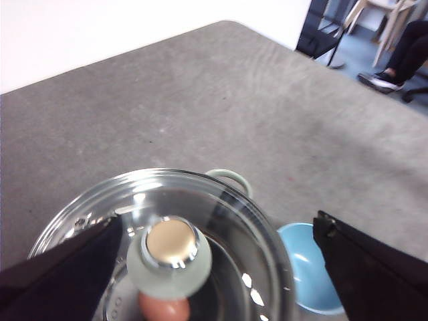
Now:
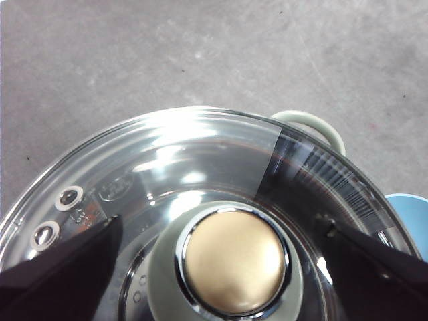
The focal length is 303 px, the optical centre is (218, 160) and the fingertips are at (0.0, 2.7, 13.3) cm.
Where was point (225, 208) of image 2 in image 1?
[168, 219]
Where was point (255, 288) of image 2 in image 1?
[180, 251]
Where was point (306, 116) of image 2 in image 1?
[227, 171]
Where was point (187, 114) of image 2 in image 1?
[151, 172]
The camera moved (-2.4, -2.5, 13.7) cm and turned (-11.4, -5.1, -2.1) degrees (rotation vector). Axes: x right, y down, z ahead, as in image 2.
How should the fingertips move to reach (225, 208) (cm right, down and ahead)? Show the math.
Same point in image 1: (168, 219)
Lens distortion: small
With the camera's turn undone = (168, 219) rotated by (11.4, 5.1, 2.1) degrees = (195, 156)
Shift in y = 156 − 208 = -52 px
Pixels from centre = 156 − 160 = -4 px
Depth = (focal length × move down − pixels from centre × move ahead) ÷ shift = (303 × (-2.5) − (-4) × 13.7) ÷ (-52) = (-757.5 − (-54.8)) ÷ (-52) = -702.7 ÷ (-52) = 13.5 cm
Right of the camera = (x − centre x) × depth ÷ focal length = (225 − 218) × 13.5 ÷ 303 = 0.3 cm
Down from the camera = (y − centre y) × depth ÷ focal length = (208 − 160) × 13.5 ÷ 303 = 2.1 cm
From the fingertips = (right, down, depth) − fingertips = (0.3, 2.1, 13.5) − (0.0, 2.7, 13.3) = (0.3, -0.6, 0.2) cm
Between the fingers? yes
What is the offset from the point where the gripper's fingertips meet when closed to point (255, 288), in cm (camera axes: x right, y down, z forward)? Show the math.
Same point in image 1: (180, 251)
Lens distortion: small
With the camera's turn undone = (180, 251) rotated by (11.4, 5.1, 2.1) degrees = (206, 187)
Shift in y = 187 − 288 = -101 px
Pixels from centre = 187 − 160 = 27 px
Depth = (focal length × move down − pixels from centre × move ahead) ÷ shift = (303 × (-2.5) − 27 × 13.7) ÷ (-101) = (-757.5 − 369.9) ÷ (-101) = -1127.4 ÷ (-101) = 11.2 cm
Right of the camera = (x − centre x) × depth ÷ focal length = (255 − 218) × 11.2 ÷ 303 = 1.4 cm
Down from the camera = (y − centre y) × depth ÷ focal length = (288 − 160) × 11.2 ÷ 303 = 4.7 cm
From the fingertips = (right, down, depth) − fingertips = (1.4, 4.7, 11.2) − (0.0, 2.7, 13.3) = (1.4, 2.0, -2.1) cm
Between the fingers? maybe
